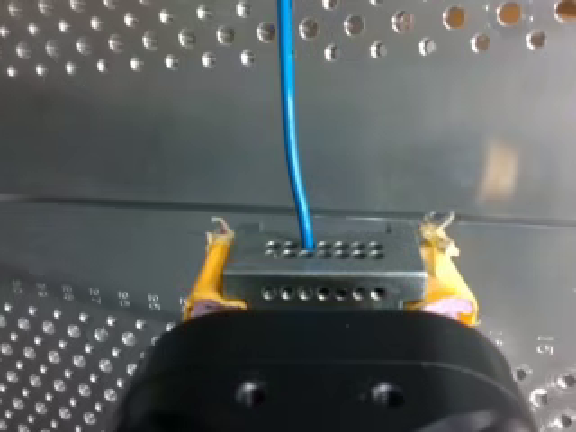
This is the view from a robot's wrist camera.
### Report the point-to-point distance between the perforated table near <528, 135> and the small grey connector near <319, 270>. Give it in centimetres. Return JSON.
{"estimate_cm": 14.3}

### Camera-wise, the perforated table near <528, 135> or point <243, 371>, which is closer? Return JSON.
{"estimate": "point <243, 371>"}

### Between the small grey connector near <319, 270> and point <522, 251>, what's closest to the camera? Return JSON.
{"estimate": "small grey connector near <319, 270>"}

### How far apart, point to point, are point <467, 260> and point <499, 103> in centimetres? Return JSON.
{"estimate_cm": 6.7}

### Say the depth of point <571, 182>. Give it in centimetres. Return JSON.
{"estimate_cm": 20.8}

